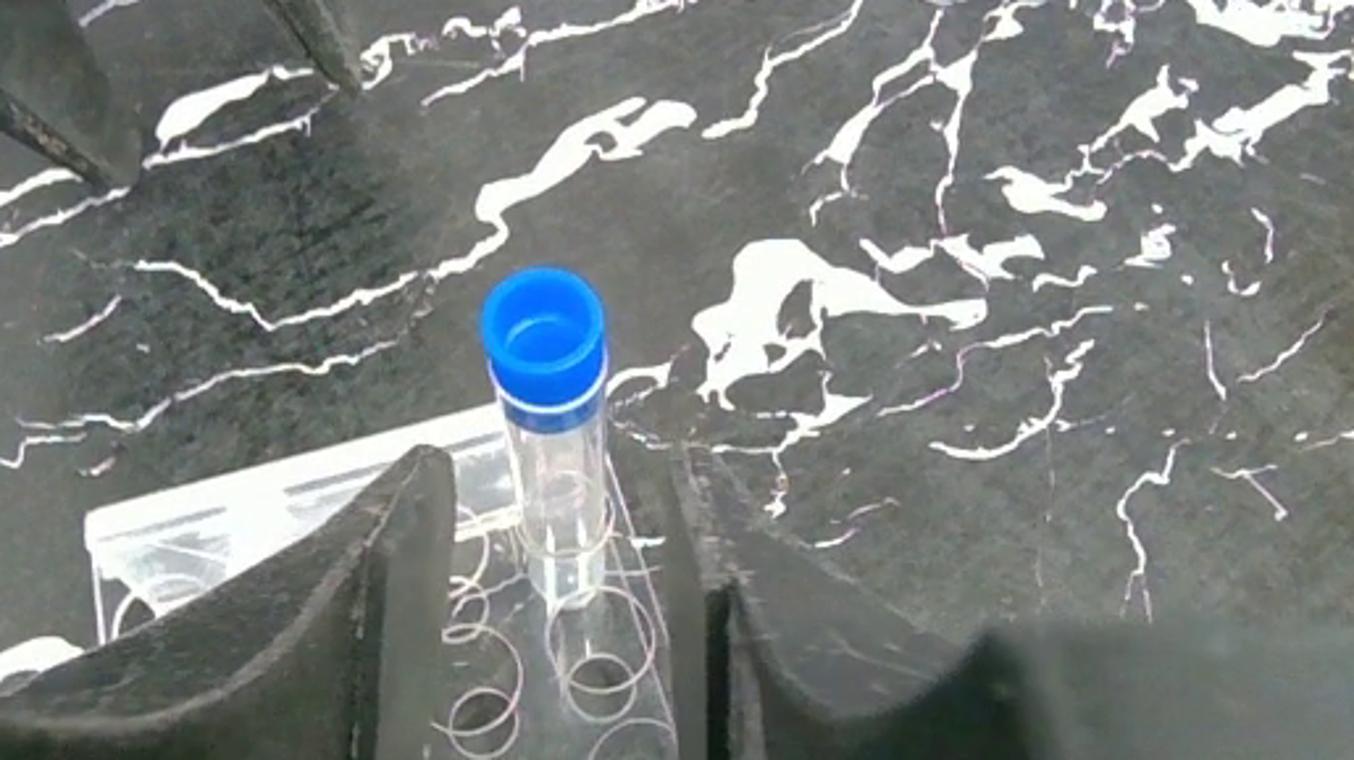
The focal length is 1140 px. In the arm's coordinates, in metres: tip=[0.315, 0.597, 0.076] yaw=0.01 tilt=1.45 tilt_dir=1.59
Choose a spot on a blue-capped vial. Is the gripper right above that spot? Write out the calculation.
Blue-capped vial: at (542, 330)
Where the gripper would land: (551, 470)
Error right in the image ≈ 0.001 m
Error up in the image ≈ -0.001 m
Image right, in the arm's axes = (cos(yaw), sin(yaw)) = (cos(0.01), sin(0.01)) = (1.000, 0.010)
Image up, in the arm's axes = (-sin(yaw), cos(yaw)) = (-0.010, 1.000)
Move = error right × image right + error up × image up = 0.001 × (1.000, 0.010) + (-0.001) × (-0.010, 1.000) = (0.001, -0.001) m
Target = tip + move = (0.315, 0.597) + (0.001, -0.001) = (0.316, 0.596) m
Length of the move = √(0.001² + (-0.001)²) = 0.001 m
Lined up (within 0.02 m)? 0.001 < 0.02, so yes
